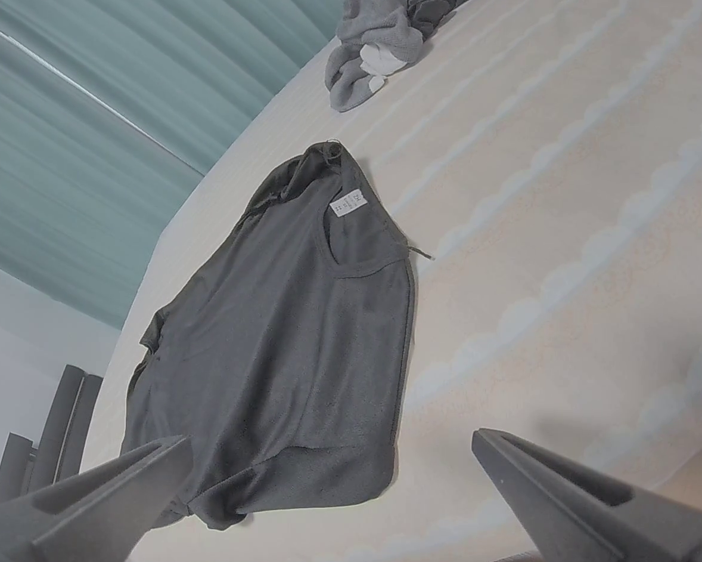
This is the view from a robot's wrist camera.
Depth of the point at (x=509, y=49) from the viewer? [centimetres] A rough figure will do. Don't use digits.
twenty-six centimetres
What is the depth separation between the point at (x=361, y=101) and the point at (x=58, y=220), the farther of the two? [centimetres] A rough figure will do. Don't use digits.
one hundred three centimetres
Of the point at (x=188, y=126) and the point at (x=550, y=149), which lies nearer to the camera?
the point at (x=550, y=149)
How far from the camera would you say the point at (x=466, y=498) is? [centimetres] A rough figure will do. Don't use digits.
thirteen centimetres
